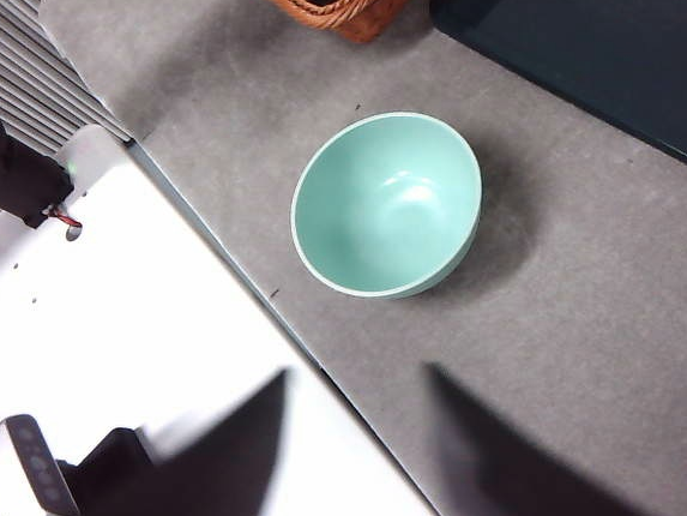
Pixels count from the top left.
Q1. the depth at the white platform seen at (143,327)? [cm] Round it.
A1. About 43 centimeters

Q2. Camera-to-surface at (218,198) range? [cm] Round it.
A2. About 45 centimeters

Q3. Say the depth of the surface at (41,210). [cm] Round it.
A3. About 50 centimeters

Q4. Which of these is closer to the viewer: the surface at (249,47) or the surface at (466,467)?
A4. The surface at (466,467)

